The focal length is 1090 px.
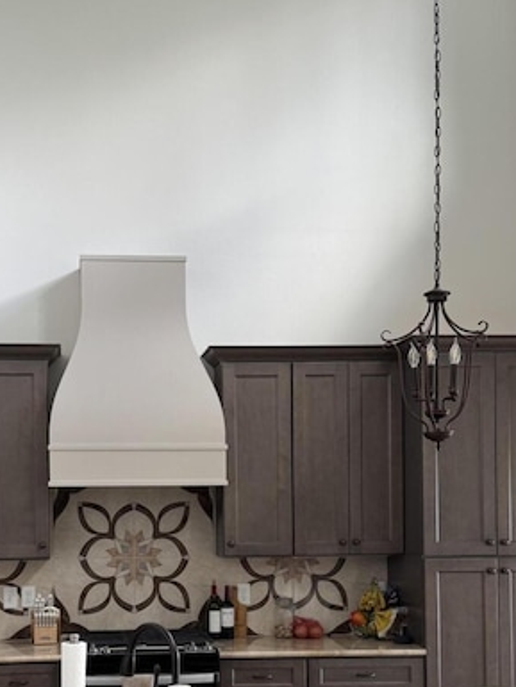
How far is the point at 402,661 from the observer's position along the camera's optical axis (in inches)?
208

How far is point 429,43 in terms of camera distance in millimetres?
6406

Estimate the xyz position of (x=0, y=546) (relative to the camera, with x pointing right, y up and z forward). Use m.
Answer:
(-1.29, -1.01, 5.33)

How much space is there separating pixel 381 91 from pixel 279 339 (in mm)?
1492

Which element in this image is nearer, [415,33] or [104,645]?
[104,645]

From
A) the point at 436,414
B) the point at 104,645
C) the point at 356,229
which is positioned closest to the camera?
the point at 436,414

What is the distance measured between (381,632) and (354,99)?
9.53ft

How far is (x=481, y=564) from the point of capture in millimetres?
5378

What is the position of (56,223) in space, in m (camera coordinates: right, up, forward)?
(-1.08, 0.63, 5.92)

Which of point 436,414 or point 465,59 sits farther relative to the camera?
point 465,59

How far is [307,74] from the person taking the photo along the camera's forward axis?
248 inches

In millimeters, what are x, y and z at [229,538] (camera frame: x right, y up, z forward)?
(-143, -990, 5501)

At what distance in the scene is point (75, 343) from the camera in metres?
5.58

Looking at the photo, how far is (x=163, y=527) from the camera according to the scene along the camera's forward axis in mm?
5821

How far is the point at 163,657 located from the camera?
5203 mm

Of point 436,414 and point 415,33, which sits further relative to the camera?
point 415,33

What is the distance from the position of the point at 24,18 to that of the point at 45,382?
2.00 m

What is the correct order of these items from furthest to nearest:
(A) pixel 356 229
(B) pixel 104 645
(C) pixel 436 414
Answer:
1. (A) pixel 356 229
2. (B) pixel 104 645
3. (C) pixel 436 414

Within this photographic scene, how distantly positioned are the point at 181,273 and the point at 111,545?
4.87 ft

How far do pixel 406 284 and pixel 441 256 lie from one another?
0.78 feet

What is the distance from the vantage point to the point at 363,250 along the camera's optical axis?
20.3ft

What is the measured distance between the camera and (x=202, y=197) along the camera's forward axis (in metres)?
6.09

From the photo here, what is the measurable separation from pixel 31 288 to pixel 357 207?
6.04 feet
